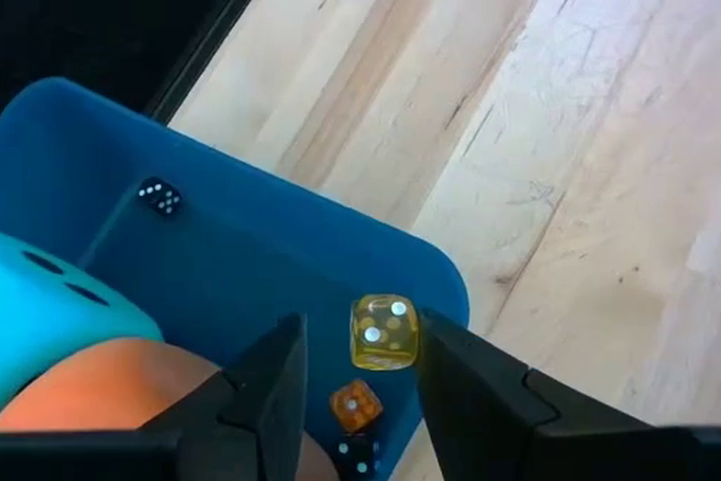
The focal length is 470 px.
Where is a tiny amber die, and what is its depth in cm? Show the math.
Position in the image: (386, 323)
Edge pixels: (384, 295), (384, 369)
Size in the image = 369 - 295 = 74 px
Physical size ≈ 1.6 cm
Depth = focal length * physical size / size in the image = 470 * 1.6 / 74 = 10.2 cm
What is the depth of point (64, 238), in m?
0.216
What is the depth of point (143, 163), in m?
0.214
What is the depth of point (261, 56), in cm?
23.9
